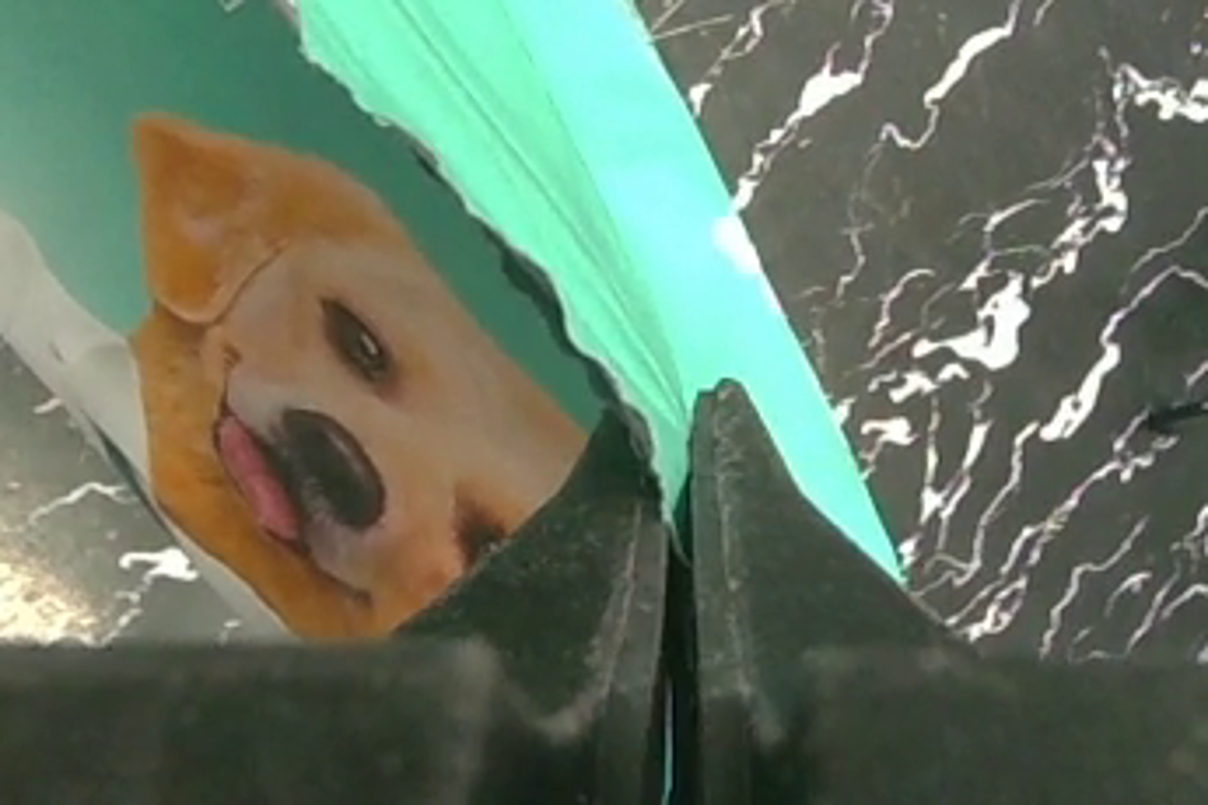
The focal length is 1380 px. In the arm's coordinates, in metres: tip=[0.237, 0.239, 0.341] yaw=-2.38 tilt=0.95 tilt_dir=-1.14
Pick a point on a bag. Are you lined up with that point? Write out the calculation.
Bag: pixel (96, 15)
Going straight down, the gripper lands at: (280, 298)
Offset right in the image: about -0.058 m
Offset up in the image: about 0.049 m
Image right, in the arm's axes = (cos(yaw), sin(yaw)) = (cos(-2.38), sin(-2.38)) = (-0.724, -0.690)
Image up, in the arm's axes = (-sin(yaw), cos(yaw)) = (0.690, -0.724)
Move = offset right * image right + offset up * image up = -0.058 * (-0.724, -0.690) + 0.049 * (0.690, -0.724) = (0.076, 0.005) m
New position = tip + move = (0.237, 0.239) + (0.076, 0.005) = (0.313, 0.244) m
Length of the move = sqrt(0.076^2 + 0.005^2) = 0.076 m
Lined up (within 0.02 m)? 0.076 >= 0.02, so no
